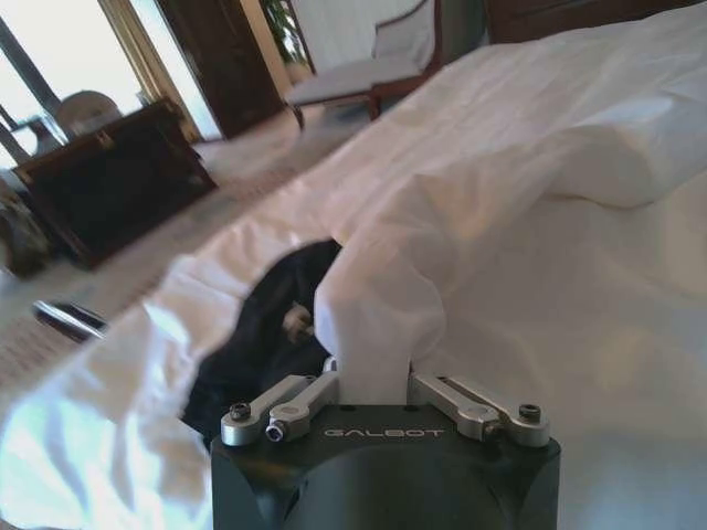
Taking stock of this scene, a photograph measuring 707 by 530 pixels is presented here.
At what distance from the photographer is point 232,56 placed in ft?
15.261

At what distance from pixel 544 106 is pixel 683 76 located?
244 millimetres

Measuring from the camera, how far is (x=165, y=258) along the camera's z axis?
2664 millimetres

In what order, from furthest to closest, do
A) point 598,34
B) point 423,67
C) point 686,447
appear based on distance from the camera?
point 423,67
point 598,34
point 686,447

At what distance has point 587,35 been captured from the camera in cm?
126.0

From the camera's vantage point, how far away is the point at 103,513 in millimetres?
521

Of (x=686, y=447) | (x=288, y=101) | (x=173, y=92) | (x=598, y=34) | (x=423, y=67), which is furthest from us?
(x=173, y=92)

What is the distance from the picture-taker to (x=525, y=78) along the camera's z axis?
110.2 centimetres

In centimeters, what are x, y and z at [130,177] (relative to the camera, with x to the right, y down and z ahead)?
(-160.5, -67.1, 316.3)

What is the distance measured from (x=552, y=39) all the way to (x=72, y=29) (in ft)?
14.058

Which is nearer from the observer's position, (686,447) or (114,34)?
(686,447)

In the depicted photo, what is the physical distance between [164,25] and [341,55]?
5.743 ft

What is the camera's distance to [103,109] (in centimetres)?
334.6

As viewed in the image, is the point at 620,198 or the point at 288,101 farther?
the point at 288,101

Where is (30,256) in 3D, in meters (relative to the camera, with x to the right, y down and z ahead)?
(-2.389, -0.087, 3.209)

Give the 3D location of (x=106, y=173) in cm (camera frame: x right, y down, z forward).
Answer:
(-172.0, -67.1, 304.5)

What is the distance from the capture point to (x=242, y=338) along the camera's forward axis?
0.542 meters

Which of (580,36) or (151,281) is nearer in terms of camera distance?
(580,36)

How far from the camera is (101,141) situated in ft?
9.712

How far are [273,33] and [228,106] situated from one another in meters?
1.068

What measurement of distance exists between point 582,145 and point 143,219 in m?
3.416

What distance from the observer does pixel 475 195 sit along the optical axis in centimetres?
30.2

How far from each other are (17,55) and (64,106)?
94.8 centimetres
